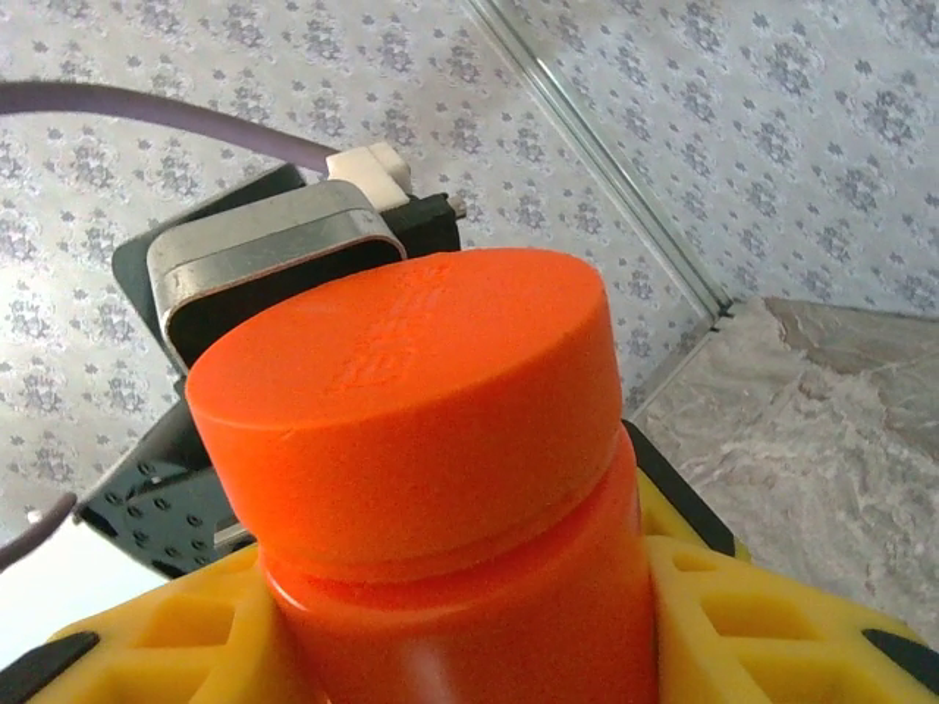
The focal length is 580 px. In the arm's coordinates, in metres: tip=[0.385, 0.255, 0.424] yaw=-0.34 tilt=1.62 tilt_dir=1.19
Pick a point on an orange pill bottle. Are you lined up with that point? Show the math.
Orange pill bottle: at (415, 439)
Where the gripper would land if lowered vertically: (477, 569)
Error right in the picture ≈ 0.022 m, after correcting for the viewing angle (in raw pixels, the point is left of the landing spot)
Error up in the picture ≈ -0.028 m, after correcting for the viewing angle (in raw pixels, the point is above the landing spot)
Picture right, in the arm's axes = (cos(yaw), sin(yaw)) = (cos(-0.34), sin(-0.34)) = (0.943, -0.333)
Picture up, in the arm's axes = (-sin(yaw), cos(yaw)) = (0.333, 0.943)
Move = error right × picture right + error up × picture up = 0.022 × (0.943, -0.333) + (-0.028) × (0.333, 0.943) = (0.011, -0.034) m
Target = tip + move = (0.385, 0.255) + (0.011, -0.034) = (0.396, 0.221) m
Length of the move = √(0.011² + (-0.034)²) = 0.036 m
Lined up (within 0.02 m)? 0.036 ≥ 0.02, so no
